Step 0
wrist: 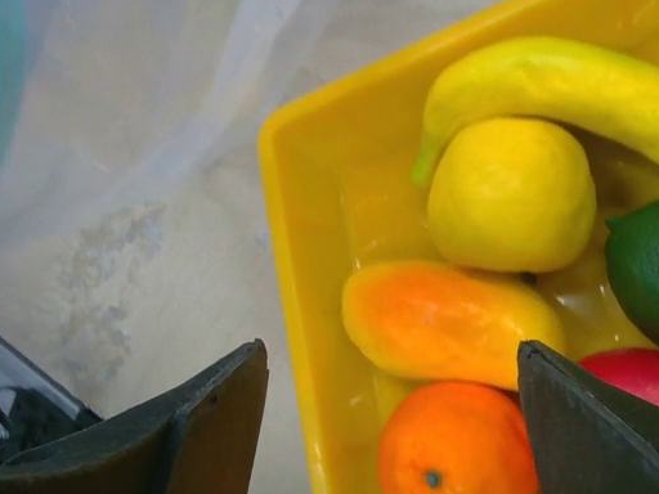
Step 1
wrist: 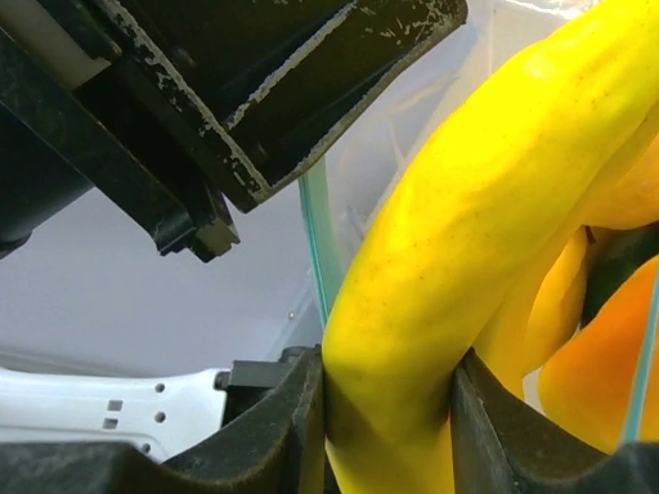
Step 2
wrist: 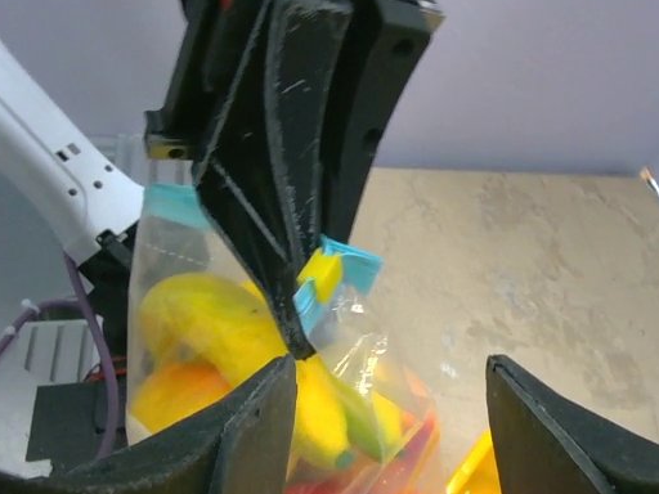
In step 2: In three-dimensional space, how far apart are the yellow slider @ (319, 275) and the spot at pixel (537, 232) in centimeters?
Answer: 63.3
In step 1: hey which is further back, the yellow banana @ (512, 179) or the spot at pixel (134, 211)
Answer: spot at pixel (134, 211)
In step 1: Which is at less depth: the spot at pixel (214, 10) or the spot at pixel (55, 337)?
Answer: spot at pixel (214, 10)
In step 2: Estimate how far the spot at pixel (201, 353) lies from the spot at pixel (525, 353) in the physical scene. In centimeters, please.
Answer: 45.5
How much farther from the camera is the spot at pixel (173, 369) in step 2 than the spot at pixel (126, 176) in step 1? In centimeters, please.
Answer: 13.9
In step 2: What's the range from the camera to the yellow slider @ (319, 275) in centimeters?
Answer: 18.6
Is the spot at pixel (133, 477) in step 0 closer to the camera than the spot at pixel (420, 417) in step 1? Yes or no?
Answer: Yes.
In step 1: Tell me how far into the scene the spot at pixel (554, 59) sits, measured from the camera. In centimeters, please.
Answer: 9.5
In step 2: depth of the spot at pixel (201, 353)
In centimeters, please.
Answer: 25.0
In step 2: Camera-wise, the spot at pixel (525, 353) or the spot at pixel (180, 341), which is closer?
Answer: spot at pixel (180, 341)
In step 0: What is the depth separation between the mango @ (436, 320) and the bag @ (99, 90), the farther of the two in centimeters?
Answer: 25.7
